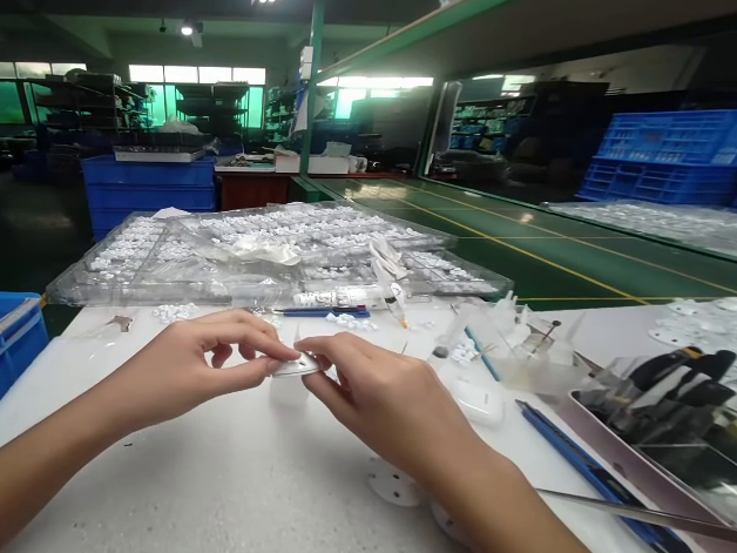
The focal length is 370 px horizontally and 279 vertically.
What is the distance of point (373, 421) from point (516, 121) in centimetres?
783.9

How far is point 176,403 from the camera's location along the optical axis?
0.200 meters

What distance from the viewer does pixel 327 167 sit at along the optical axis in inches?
75.83

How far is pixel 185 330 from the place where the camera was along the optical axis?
0.216 metres

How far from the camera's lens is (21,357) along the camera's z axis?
13.03 inches

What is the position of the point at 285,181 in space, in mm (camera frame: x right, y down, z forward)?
(-463, -724, 2040)

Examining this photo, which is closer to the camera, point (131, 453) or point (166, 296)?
point (131, 453)

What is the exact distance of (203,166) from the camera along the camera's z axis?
1.647 m

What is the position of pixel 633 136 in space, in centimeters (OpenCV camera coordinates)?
(97.8, -74.1, 176.9)

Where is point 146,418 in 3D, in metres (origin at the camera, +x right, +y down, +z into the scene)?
(-0.121, 0.106, 0.192)

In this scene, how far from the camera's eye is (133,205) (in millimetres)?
1654

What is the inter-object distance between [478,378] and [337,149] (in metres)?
1.898

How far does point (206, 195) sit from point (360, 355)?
1.865 meters

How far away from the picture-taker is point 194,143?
1510 millimetres

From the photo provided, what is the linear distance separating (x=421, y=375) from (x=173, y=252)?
0.522m

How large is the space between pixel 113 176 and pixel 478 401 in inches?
74.32

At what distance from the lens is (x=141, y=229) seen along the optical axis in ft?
2.232

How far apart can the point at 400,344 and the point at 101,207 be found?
189.6 centimetres

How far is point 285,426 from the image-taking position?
1.073 ft
